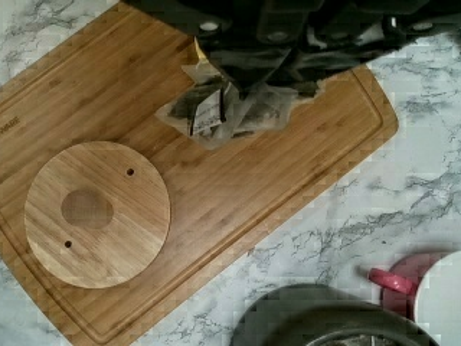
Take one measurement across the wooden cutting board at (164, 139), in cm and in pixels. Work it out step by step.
Actual size ≈ 29.5 cm
Endpoints: (80, 32), (249, 247)
Size in the image = sqrt((249 - 80)^2 + (247 - 32)^2) = 273 px
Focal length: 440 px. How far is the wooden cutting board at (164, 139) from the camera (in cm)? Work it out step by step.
Depth = focal length * actual size / size in the image = 440 * 29.5 / 273 = 47.5 cm
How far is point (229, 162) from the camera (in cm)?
46.2
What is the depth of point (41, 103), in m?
0.478
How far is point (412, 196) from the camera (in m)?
0.467
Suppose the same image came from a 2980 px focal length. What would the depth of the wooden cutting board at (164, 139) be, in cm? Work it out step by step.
Depth = focal length * actual size / size in the image = 2980 * 29.5 / 273 = 322.0 cm
